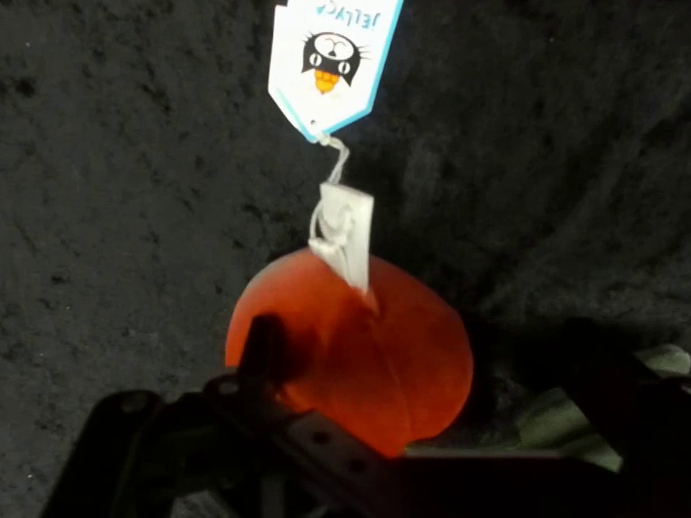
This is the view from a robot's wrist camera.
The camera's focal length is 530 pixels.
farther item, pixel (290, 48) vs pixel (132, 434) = pixel (290, 48)
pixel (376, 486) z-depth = 7.9 centimeters
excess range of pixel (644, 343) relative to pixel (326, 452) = 13.8 centimeters
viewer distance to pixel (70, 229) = 20.4 centimeters
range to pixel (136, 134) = 18.6 centimeters
